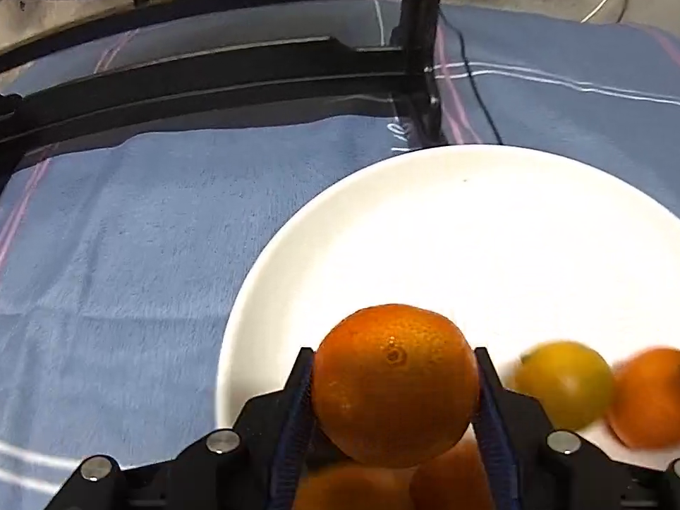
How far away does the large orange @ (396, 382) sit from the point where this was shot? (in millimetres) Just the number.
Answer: 94
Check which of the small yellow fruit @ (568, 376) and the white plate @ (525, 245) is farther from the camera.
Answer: white plate
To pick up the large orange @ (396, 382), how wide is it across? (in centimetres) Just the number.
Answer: 4.0
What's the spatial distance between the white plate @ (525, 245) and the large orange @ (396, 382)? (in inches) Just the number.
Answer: 5.7
